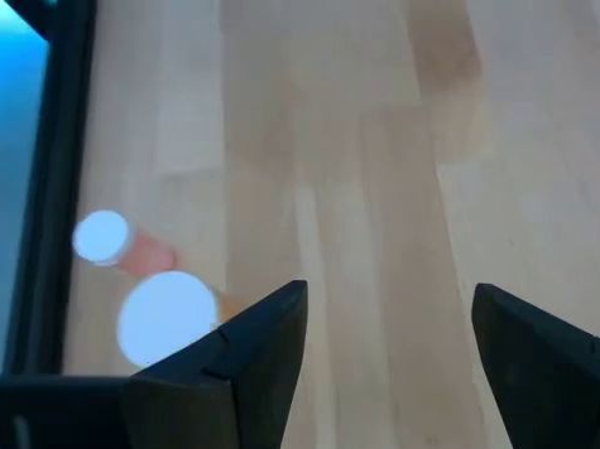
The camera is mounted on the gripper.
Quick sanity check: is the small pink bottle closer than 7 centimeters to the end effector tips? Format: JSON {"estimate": false}
